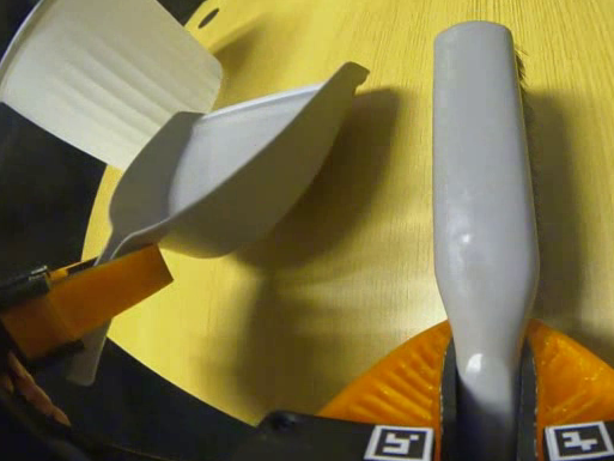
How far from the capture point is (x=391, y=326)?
179 millimetres

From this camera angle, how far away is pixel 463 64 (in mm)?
116

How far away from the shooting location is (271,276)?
9.47 inches

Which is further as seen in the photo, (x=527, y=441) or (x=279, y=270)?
(x=279, y=270)

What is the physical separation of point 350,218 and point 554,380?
14.4 centimetres

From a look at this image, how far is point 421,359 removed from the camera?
0.368 ft

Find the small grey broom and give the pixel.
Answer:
(485,168)

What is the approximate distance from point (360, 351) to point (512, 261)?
11.0 cm

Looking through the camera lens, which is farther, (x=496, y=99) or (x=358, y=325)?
(x=358, y=325)

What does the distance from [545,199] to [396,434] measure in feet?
0.432

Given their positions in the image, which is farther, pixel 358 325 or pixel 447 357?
pixel 358 325

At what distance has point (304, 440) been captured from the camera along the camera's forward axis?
0.256 feet

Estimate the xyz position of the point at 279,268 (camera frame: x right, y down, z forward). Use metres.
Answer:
(-0.018, 0.025, 0.238)

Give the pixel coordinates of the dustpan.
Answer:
(241, 168)

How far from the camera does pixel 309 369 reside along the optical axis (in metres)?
0.205

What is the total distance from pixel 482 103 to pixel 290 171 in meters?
0.096

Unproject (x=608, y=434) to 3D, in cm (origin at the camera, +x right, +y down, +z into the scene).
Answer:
(5.5, 5.2, 5.4)

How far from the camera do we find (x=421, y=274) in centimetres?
17.6

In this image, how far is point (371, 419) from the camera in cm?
9.0
